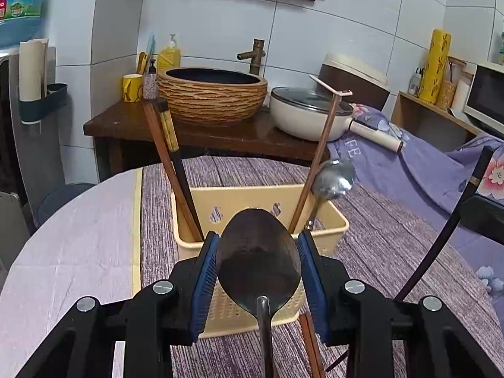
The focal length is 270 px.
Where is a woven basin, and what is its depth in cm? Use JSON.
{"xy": [213, 94], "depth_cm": 72.4}
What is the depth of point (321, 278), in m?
0.084
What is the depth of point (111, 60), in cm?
80.1
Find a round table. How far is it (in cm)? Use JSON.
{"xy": [67, 267], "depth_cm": 26.8}
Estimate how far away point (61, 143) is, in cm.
77.7
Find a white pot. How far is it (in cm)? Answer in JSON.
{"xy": [304, 111], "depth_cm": 74.9}
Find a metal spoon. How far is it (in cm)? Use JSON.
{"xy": [259, 263], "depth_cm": 9.9}
